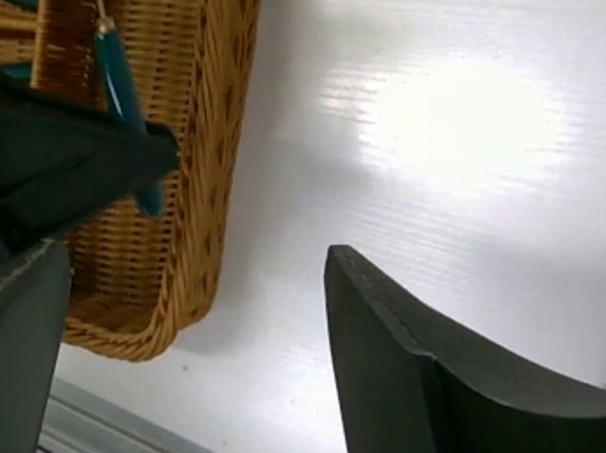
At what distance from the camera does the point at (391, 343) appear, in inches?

Depth: 3.8in.

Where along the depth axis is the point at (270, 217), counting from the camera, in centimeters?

Estimated at 40.9cm.

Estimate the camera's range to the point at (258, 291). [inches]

About 16.3in from the camera.

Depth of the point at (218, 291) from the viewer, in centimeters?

It's 42.7cm away.

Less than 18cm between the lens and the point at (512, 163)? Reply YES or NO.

NO

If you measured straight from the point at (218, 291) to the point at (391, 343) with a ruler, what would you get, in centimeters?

That's roughly 33.9cm.

